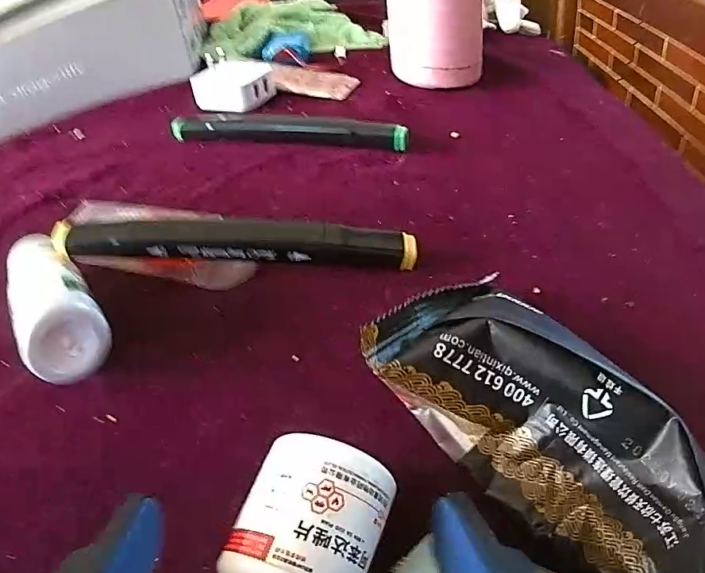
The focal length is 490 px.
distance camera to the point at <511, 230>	0.216 m
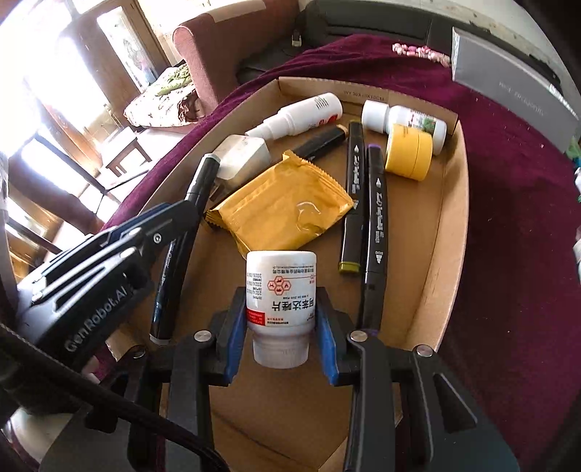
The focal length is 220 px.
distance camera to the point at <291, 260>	0.094 m
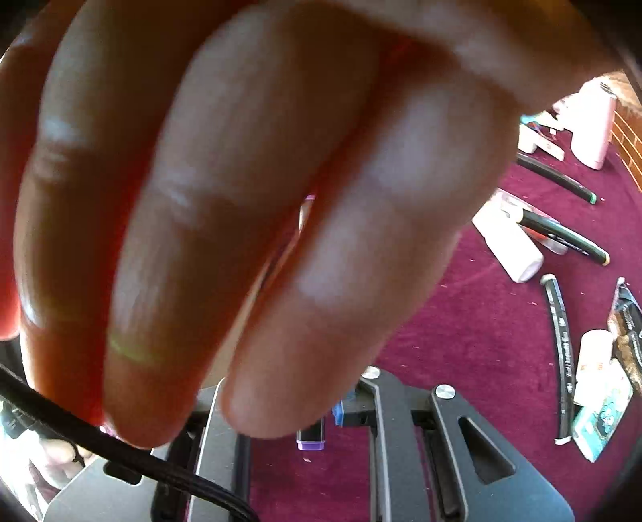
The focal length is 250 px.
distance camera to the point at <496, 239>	0.178 m
